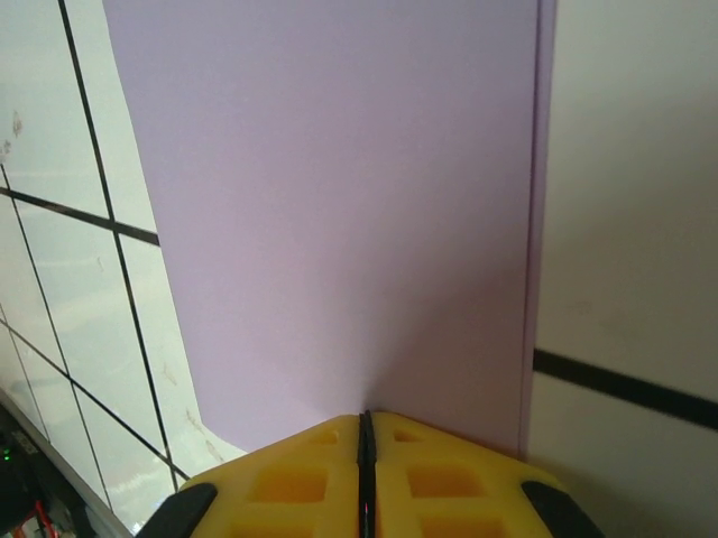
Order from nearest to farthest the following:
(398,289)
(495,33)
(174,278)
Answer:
(495,33) < (398,289) < (174,278)

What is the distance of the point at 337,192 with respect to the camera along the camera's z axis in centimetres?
7.9

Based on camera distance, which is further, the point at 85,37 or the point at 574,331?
the point at 85,37

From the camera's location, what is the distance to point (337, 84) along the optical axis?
72 millimetres

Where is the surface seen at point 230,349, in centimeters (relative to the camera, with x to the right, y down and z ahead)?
(-3.5, 2.0, 11.9)

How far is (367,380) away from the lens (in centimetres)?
9.0

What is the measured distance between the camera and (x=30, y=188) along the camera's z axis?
0.180 m

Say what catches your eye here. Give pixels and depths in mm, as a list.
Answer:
- sheet (337,202): 80 mm

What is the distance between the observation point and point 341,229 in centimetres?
8.1

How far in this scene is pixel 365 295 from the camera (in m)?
0.083

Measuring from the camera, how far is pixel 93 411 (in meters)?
0.228

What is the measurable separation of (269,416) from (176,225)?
0.056 meters

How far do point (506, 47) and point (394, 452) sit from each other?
2.41 inches

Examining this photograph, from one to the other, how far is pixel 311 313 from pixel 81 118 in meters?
0.100

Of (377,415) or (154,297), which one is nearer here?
(377,415)

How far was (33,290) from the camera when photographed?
0.227m

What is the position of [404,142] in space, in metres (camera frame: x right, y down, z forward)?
(0.007, -0.020, 0.068)

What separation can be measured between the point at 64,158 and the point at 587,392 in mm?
168
